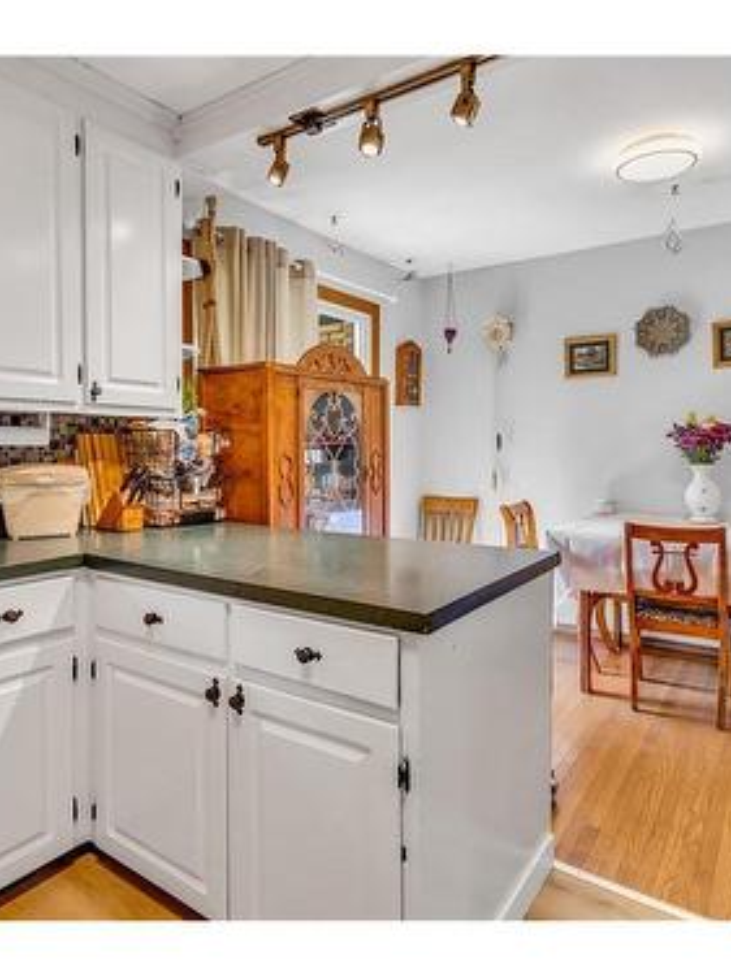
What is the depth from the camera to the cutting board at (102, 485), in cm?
235.7
